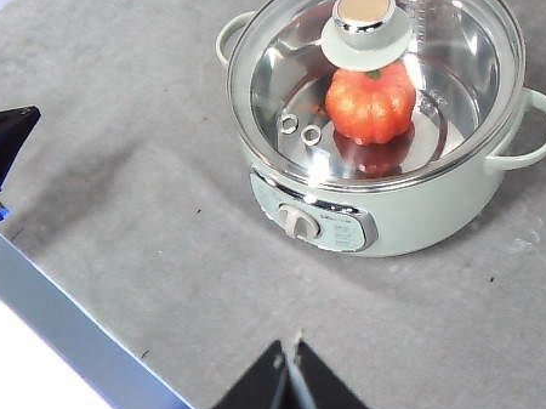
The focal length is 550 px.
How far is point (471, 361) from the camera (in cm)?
46.7
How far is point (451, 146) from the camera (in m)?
0.517
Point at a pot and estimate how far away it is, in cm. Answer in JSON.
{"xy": [393, 198], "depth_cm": 40.7}
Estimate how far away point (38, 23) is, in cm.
76.0
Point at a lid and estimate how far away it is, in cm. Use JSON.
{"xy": [356, 16], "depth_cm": 39.9}
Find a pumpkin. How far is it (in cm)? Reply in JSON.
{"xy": [369, 104], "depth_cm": 47.0}
